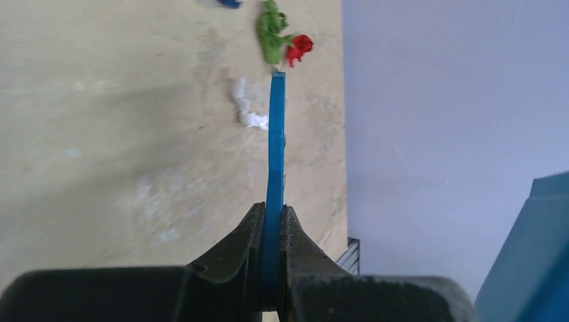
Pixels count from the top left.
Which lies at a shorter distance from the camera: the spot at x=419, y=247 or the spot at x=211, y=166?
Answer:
the spot at x=211, y=166
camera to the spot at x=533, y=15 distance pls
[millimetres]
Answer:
361 millimeters
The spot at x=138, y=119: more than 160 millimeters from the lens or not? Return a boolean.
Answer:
true
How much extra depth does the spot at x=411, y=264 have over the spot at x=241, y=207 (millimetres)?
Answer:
217 millimeters
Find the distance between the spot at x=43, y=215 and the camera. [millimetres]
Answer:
197 millimeters
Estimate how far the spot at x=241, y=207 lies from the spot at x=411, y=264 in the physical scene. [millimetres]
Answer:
398 millimeters
